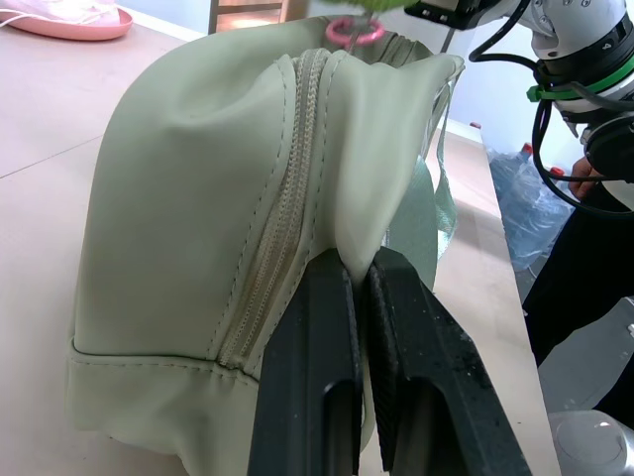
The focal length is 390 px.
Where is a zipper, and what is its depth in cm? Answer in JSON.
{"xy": [275, 252], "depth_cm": 9.6}
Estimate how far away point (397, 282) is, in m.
0.072
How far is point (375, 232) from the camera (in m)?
0.083
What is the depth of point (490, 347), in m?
0.264
